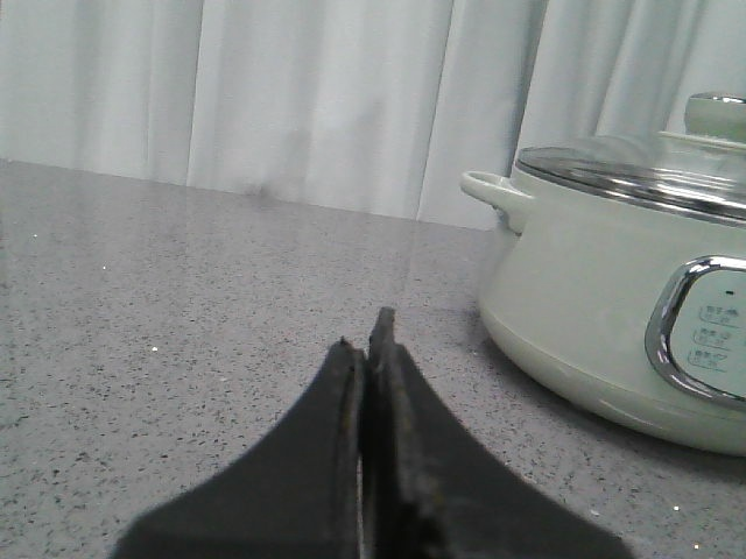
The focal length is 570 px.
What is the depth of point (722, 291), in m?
0.274
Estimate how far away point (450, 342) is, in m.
0.414
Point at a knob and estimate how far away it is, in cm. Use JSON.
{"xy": [718, 113], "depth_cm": 35.2}
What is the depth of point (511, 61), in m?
0.735
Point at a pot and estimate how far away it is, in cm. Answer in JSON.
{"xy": [605, 315], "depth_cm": 30.7}
